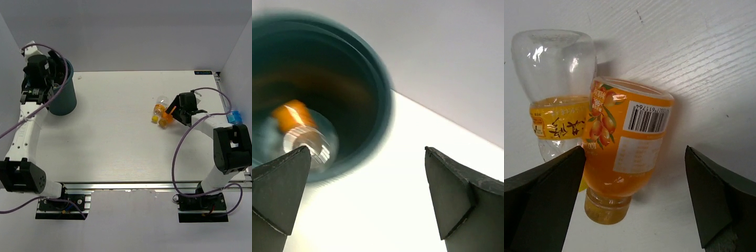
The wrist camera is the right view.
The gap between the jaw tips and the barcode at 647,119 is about 2.9 centimeters.
